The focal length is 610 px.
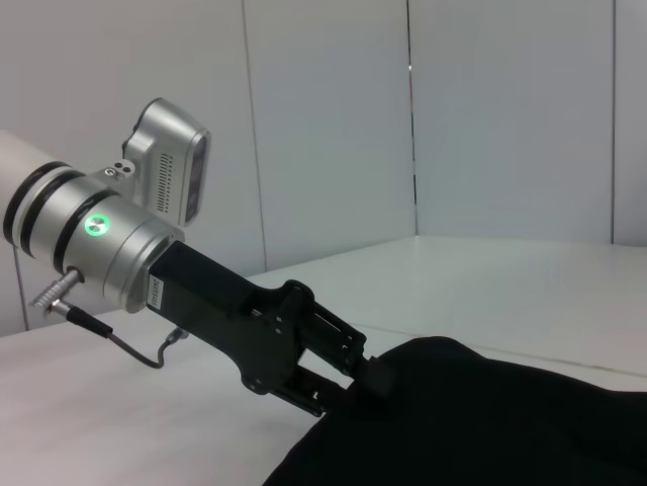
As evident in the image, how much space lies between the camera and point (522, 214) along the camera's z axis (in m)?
1.157

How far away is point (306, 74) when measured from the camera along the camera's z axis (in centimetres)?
111.5

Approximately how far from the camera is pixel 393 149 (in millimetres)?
1275

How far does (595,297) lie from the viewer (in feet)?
2.404

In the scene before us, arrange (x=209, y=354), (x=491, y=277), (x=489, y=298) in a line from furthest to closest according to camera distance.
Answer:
(x=491, y=277) > (x=489, y=298) > (x=209, y=354)

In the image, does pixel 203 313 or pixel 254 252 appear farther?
pixel 254 252

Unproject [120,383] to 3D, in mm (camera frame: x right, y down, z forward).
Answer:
(-189, 125, 558)

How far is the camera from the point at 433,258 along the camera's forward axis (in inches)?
41.96

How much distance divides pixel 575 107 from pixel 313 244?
0.519 metres

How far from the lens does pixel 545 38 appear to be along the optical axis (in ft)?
3.525

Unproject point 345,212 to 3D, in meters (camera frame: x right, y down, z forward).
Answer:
(0.031, -0.065, 1.206)

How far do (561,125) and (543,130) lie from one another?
34 mm

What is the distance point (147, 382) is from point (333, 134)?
2.357 ft

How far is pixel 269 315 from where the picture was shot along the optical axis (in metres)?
0.348

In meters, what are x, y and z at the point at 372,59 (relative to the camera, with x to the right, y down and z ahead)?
(0.085, -0.367, 1.215)

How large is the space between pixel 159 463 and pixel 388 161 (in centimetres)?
95.6

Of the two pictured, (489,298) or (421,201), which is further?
(421,201)

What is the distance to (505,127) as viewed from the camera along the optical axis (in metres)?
1.151

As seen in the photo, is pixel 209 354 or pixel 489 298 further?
pixel 489 298

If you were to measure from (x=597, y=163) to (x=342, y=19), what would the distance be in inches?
20.77

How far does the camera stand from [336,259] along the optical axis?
1129 mm

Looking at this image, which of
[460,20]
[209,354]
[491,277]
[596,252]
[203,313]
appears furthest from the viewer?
[460,20]

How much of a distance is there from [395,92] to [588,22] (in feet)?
1.257
